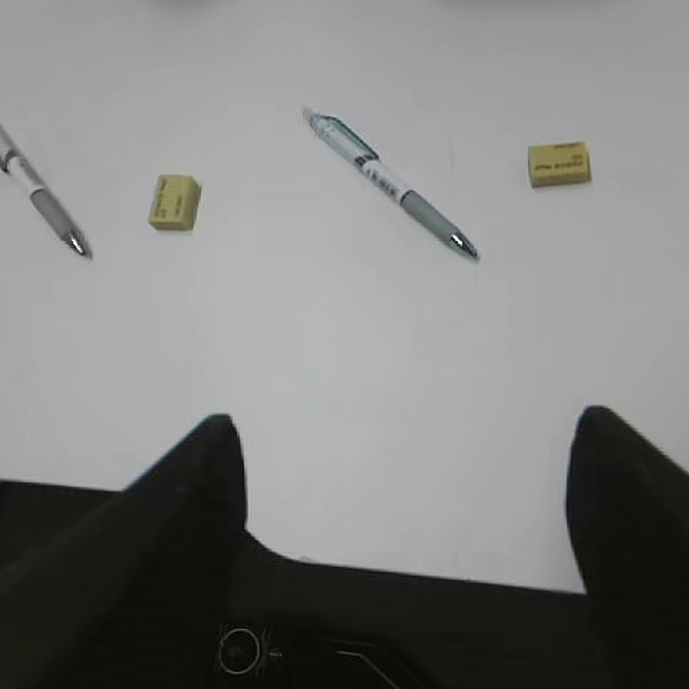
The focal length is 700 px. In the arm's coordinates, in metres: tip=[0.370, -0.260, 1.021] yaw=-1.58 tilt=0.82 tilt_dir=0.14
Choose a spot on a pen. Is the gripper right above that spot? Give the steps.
Pen: at (391, 181)
Where the gripper would land: (473, 553)
Offset right in the image ≈ -0.039 m
Offset up in the image ≈ 0.204 m
Image right, in the arm's axes = (cos(yaw), sin(yaw)) = (cos(-1.58), sin(-1.58)) = (-0.009, -1.000)
Image up, in the arm's axes = (-sin(yaw), cos(yaw)) = (1.000, -0.009)
Move = offset right · image right + offset up · image up = -0.039 · (-0.009, -1.000) + 0.204 · (1.000, -0.009) = (0.204, 0.037) m
New position = tip + move = (0.370, -0.260) + (0.204, 0.037) = (0.574, -0.223) m
Length of the move = √(0.204² + 0.037²) = 0.207 m
Lined up (within 0.02 m)? 0.207 ≥ 0.02, so no
